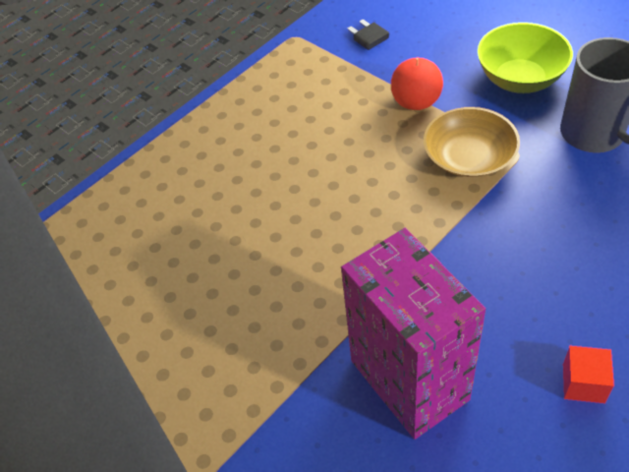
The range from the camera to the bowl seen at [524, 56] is 97.6 centimetres.
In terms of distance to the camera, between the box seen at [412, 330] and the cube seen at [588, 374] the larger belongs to the cube.
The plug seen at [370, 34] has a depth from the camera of 102.3 centimetres.
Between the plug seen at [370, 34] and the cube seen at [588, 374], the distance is 56.3 centimetres.
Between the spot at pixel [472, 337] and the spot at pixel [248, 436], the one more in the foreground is the spot at pixel [472, 337].
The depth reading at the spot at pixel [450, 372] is 61.9 centimetres.
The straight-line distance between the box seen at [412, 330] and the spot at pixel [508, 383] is 19.4 centimetres.
